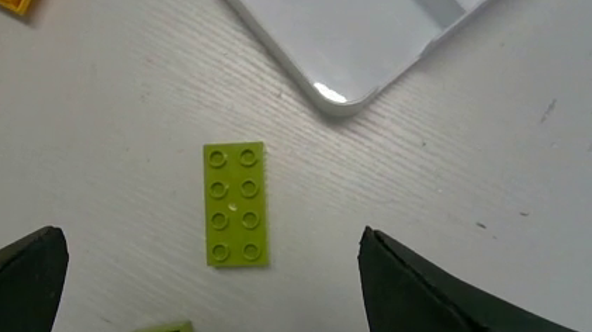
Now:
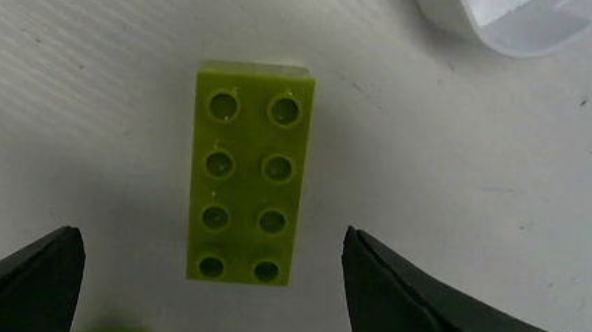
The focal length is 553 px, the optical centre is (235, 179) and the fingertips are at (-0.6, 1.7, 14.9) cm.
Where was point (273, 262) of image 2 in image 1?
[254, 244]
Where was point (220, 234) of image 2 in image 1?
[222, 229]
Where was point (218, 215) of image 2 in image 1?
[220, 218]
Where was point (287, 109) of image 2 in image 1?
[248, 155]
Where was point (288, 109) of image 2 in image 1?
[249, 155]
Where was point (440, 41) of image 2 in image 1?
[333, 122]
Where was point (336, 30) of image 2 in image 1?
[276, 123]
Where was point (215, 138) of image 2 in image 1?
[214, 174]
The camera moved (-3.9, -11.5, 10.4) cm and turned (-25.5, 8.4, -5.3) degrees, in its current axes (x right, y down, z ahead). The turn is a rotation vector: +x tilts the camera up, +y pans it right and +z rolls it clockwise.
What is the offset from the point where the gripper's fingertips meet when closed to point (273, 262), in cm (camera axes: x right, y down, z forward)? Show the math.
In image 1: (254, 244)
Lens distortion: small
Corrected for the turn = (254, 244) rotated by (25.5, -8.4, 5.3) degrees = (176, -12)
Parallax in y = -12 - 262 = -274 px
Pixels from centre = -12 - 179 = -191 px
Depth = (focal length × move down - pixels from centre × move ahead) / parallax = (553 × (-11.5) - (-191) × 10.4) / (-274) = (-6359.5 - (-1986.4)) / (-274) = -4373.1 / (-274) = 16.0 cm
Right of the camera = (x - centre x) × depth / focal length = (273 - 235) × 16.0 / 553 = 1.1 cm
Down from the camera = (y - centre y) × depth / focal length = (262 - 179) × 16.0 / 553 = 2.4 cm
Offset = (right, down, depth) - fingertips = (1.1, 2.4, 16.0) - (-0.6, 1.7, 14.9) = (1.7, 0.7, 1.1) cm
Between the fingers? maybe
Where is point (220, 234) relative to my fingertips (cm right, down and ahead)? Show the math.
In image 1: (222, 229)
Lens distortion: small
Corrected for the turn = (222, 229) rotated by (25.5, -8.4, 5.3) degrees = (142, -33)
Parallax in y = -33 - 234 = -267 px
Pixels from centre = -33 - 179 = -212 px
Depth = (focal length × move down - pixels from centre × move ahead) / parallax = (553 × (-11.5) - (-212) × 10.4) / (-267) = (-6359.5 - (-2204.8)) / (-267) = -4154.7 / (-267) = 15.6 cm
Right of the camera = (x - centre x) × depth / focal length = (220 - 235) × 15.6 / 553 = -0.4 cm
Down from the camera = (y - centre y) × depth / focal length = (234 - 179) × 15.6 / 553 = 1.6 cm
Offset = (right, down, depth) - fingertips = (-0.4, 1.6, 15.6) - (-0.6, 1.7, 14.9) = (0.2, -0.1, 0.7) cm
Between the fingers? maybe
